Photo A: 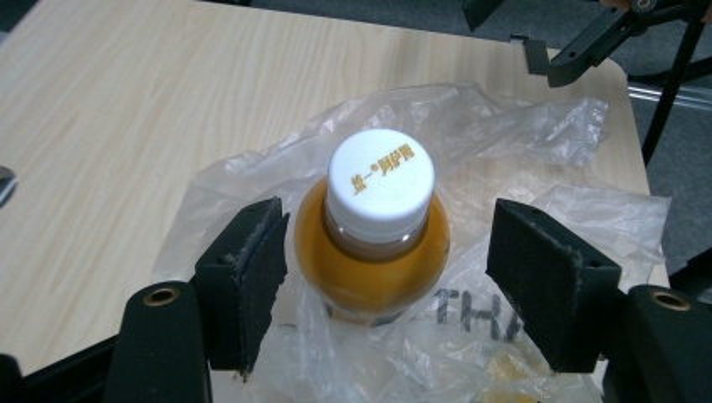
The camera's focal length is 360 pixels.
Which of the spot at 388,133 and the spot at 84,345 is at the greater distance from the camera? the spot at 84,345
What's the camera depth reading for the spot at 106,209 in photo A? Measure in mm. about 274 mm
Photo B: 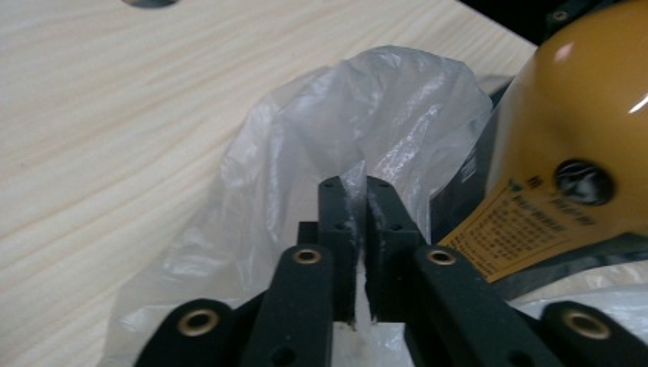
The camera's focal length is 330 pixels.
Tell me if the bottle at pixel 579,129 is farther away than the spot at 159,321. no
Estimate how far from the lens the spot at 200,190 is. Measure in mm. about 178 mm
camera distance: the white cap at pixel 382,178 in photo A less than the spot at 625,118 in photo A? yes
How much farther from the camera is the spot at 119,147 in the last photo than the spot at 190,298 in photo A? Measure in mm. 122 mm
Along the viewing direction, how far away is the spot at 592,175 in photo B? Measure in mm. about 68 mm
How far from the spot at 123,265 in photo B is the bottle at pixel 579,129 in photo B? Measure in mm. about 174 mm
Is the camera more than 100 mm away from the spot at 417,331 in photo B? no
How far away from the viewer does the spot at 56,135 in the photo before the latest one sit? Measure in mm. about 306 mm
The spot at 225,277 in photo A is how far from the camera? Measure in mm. about 68 mm
